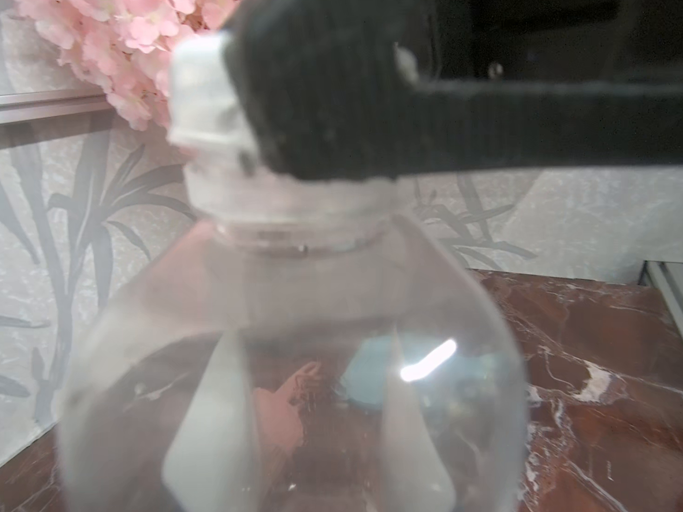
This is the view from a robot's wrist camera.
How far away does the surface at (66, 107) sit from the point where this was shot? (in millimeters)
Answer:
409mm.
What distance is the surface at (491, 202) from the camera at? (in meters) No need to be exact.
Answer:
The camera is 0.62m from the surface at (491, 202).
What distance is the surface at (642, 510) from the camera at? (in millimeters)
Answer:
Somewhere near 270mm.
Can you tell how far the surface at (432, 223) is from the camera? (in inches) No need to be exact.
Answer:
I'd say 27in.
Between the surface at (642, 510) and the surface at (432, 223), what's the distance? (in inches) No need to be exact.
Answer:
They're about 20in apart.
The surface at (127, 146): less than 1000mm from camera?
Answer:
Yes
